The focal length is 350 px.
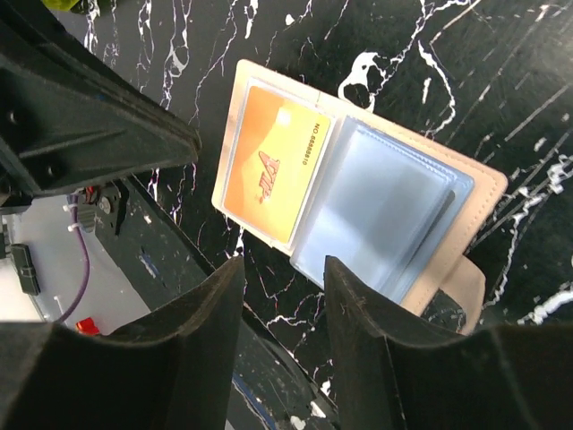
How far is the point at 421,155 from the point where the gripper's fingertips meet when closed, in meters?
0.081

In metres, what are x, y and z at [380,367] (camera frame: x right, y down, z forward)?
(0.016, 0.026, 0.061)

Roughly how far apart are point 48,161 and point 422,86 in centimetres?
18.6

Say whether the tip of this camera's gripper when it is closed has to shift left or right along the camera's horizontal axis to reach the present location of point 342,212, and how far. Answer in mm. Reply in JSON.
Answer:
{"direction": "right", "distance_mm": 32}

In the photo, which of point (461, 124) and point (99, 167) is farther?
point (99, 167)

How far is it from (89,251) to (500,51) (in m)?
0.516

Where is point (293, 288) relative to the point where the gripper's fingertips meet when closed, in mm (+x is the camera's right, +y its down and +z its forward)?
(6, 29, 96)

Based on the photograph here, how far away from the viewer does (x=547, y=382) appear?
3.0 centimetres

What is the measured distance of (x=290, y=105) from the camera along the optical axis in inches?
7.87

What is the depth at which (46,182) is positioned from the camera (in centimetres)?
17.7

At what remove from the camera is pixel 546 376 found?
3.1cm

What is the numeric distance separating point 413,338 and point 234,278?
0.227ft

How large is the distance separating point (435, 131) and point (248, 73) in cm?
11.8

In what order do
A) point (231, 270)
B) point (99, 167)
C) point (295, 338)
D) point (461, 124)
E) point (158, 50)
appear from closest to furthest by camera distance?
point (231, 270), point (461, 124), point (99, 167), point (295, 338), point (158, 50)

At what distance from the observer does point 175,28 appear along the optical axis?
26.4cm

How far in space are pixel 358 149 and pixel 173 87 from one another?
0.586ft

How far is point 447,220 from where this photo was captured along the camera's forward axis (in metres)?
0.160

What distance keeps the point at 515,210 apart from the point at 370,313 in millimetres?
103

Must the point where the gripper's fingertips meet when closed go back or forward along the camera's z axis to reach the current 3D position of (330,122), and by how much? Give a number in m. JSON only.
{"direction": "forward", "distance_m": 0.039}

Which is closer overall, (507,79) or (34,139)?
(507,79)

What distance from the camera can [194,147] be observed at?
0.182 m

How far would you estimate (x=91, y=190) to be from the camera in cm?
41.7

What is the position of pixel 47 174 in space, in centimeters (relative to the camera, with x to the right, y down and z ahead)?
(-12.1, -2.2, 17.6)

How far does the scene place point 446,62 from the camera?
0.501 ft

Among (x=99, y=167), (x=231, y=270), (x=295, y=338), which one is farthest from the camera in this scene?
(x=295, y=338)

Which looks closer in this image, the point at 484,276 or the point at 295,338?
the point at 484,276

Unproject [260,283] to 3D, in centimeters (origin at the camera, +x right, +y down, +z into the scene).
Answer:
(-2.0, 4.9, 26.6)
